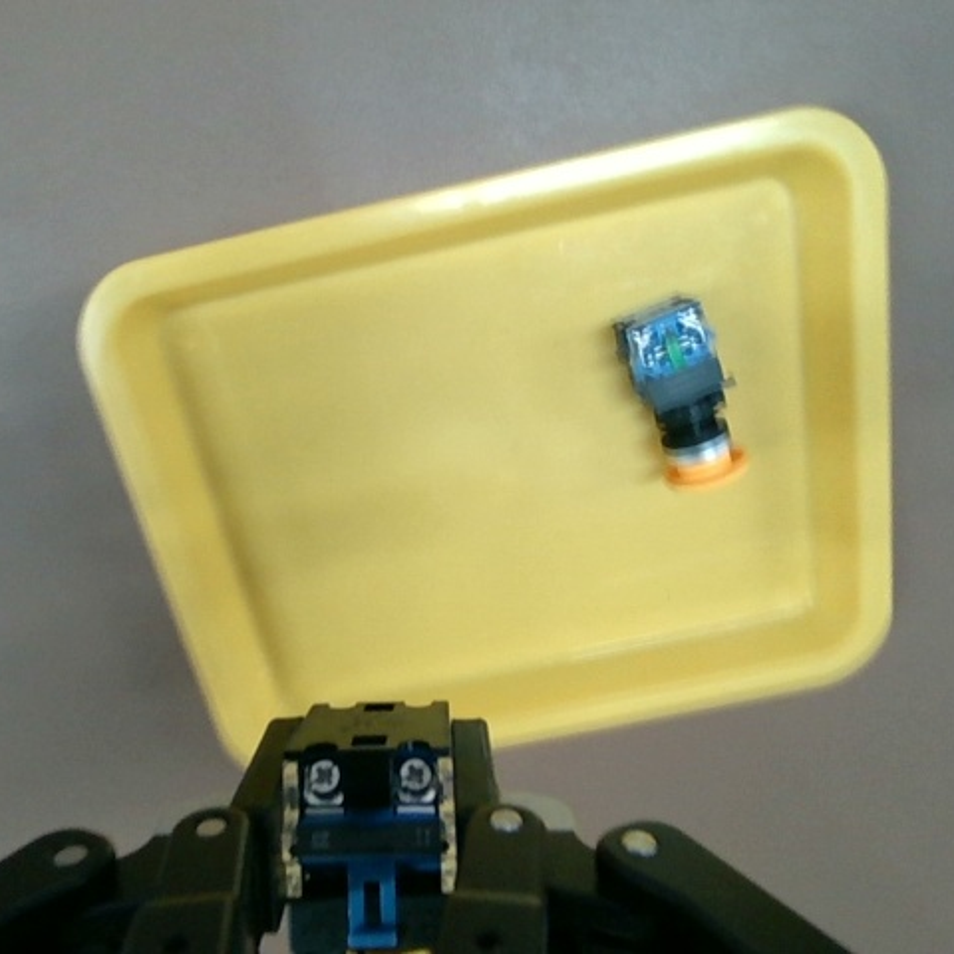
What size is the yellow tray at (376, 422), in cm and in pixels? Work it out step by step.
True size ≈ 33.1 cm
Opposite edges: (151, 546), (887, 378)
Size in pixels = √((887 - 151)² + (546 - 378)²) = 755 px
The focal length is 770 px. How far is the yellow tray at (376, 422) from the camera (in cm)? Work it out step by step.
Distance = focal length × true size / size in pixels = 770 × 33.1 / 755 = 33.8 cm
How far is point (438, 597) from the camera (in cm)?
38.8
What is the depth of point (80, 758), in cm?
42.0
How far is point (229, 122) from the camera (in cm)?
31.3
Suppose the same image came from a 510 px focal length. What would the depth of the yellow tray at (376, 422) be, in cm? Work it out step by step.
Distance = focal length × true size / size in pixels = 510 × 33.1 / 755 = 22.4 cm
